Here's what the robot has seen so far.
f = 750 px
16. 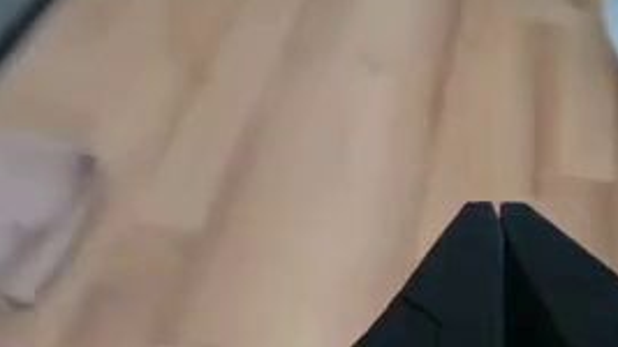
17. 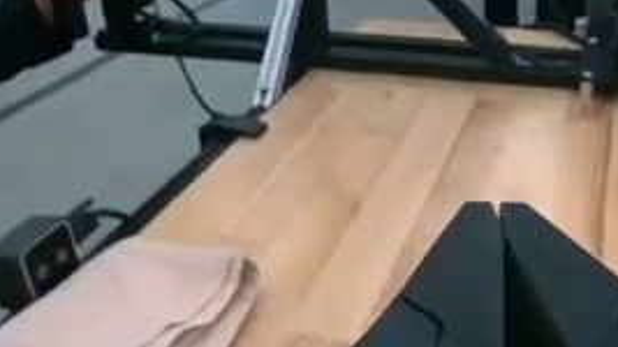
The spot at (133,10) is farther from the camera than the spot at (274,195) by 33 cm.
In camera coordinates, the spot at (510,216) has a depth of 10 cm.
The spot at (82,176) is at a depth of 254 cm.
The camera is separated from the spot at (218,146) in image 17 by 70 cm.
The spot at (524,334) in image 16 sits 8 cm from the camera.
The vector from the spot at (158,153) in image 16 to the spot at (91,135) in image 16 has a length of 5 cm.
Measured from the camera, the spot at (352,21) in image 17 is 100 cm away.
